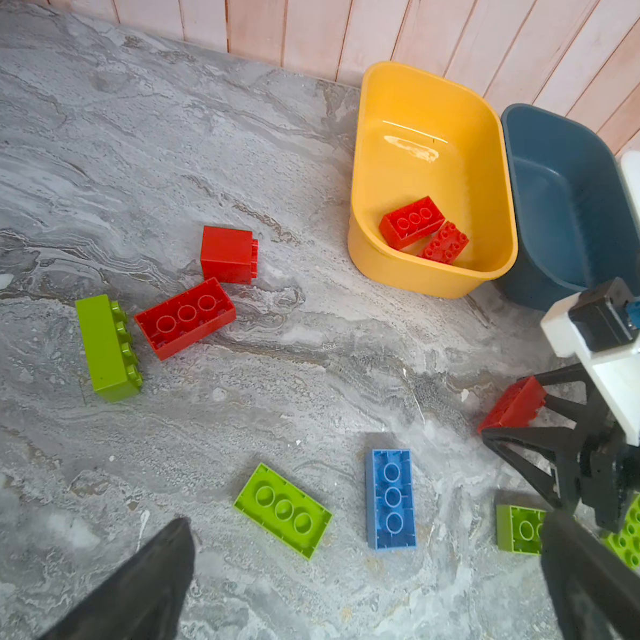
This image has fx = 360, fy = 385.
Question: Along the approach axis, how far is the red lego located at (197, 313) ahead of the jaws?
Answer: approx. 19.1 cm

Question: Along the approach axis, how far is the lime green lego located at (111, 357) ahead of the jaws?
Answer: approx. 14.2 cm

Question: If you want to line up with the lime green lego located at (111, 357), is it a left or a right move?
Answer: left

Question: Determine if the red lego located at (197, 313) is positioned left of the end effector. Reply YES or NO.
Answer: YES

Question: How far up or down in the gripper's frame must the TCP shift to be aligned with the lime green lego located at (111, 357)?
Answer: 3.8 cm down

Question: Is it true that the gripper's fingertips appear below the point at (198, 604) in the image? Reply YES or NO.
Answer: NO

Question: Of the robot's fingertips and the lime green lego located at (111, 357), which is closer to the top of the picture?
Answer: the lime green lego located at (111, 357)

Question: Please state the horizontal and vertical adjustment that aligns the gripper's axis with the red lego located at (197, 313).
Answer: 13.2 cm left / 3.0 cm down

